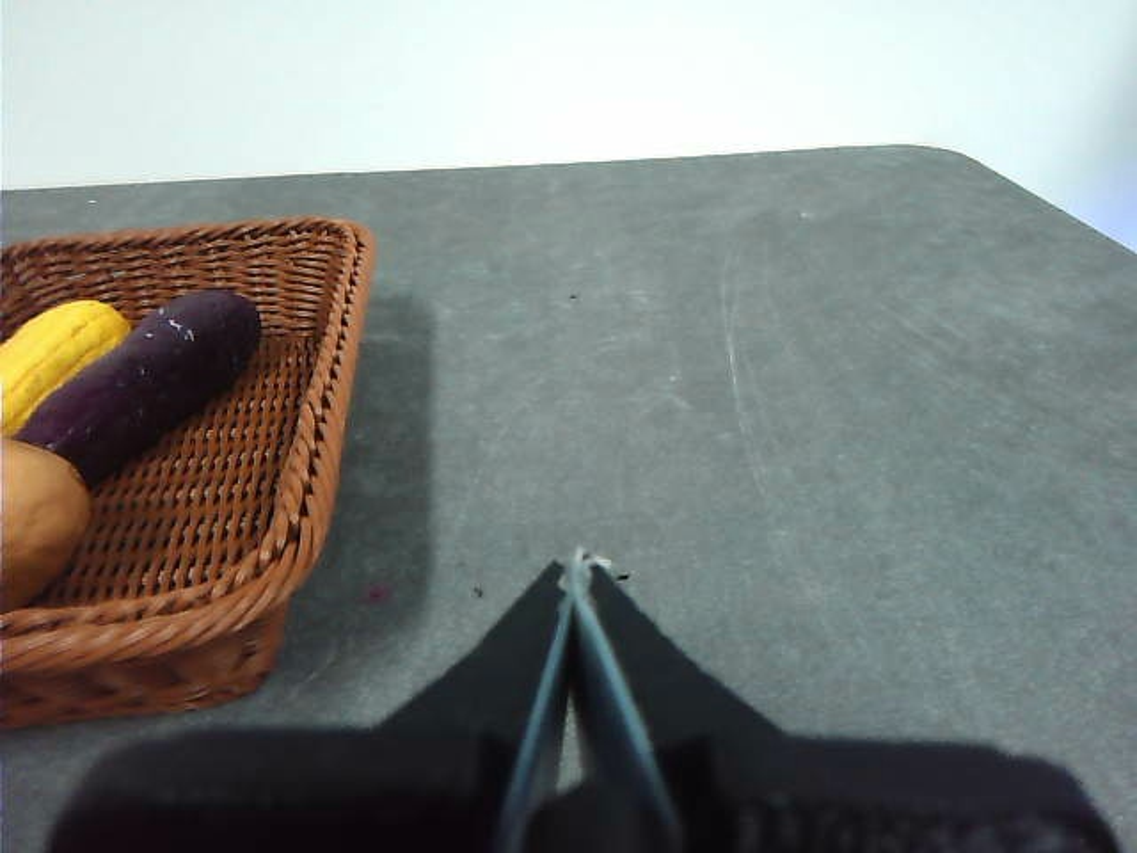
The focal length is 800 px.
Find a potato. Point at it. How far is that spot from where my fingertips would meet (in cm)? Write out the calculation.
Where the fingertips would meet: pixel (581, 578), depth ≈ 13.4 cm
Potato: pixel (45, 510), depth ≈ 24.1 cm
Forward = object depth − fingertip depth = 24.1 − 13.4 = 10.7 cm
Right of the fingertips ≈ -16.1 cm
Down from the fingertips ≈ 0.0 cm
Total distance = √(forward² + right² + down²) = √(10.7² + (-16.1)² + 0.0²) = 19.3 cm
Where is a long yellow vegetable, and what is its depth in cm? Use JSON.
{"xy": [68, 336], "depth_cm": 34.3}
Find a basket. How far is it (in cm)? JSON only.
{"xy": [164, 617], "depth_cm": 19.3}
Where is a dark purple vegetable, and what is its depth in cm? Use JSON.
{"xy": [190, 347], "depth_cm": 34.1}
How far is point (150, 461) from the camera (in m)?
0.33
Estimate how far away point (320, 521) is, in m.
0.23
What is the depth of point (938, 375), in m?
0.40
